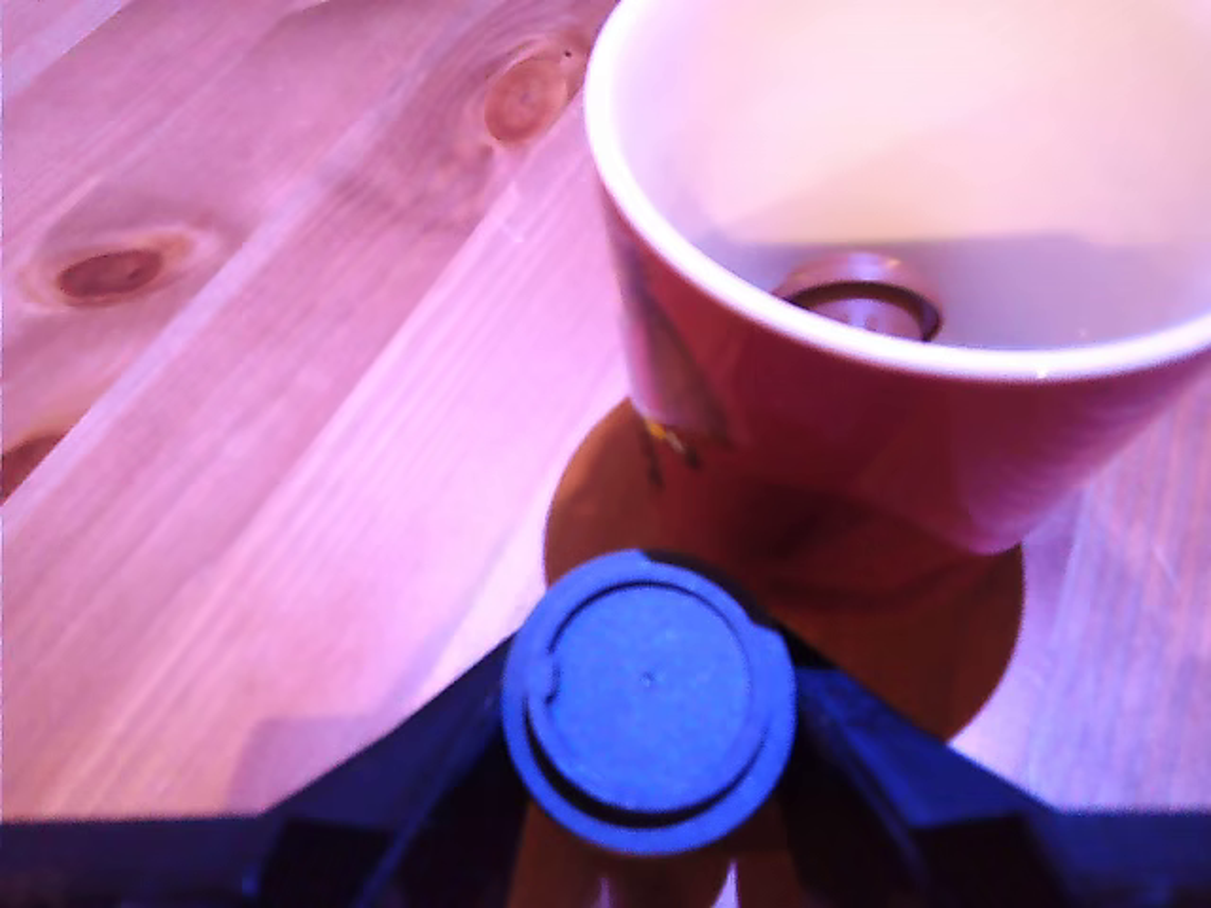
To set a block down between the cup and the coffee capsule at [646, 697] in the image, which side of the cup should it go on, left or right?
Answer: left
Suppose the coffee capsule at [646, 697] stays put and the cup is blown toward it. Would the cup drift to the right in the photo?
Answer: no
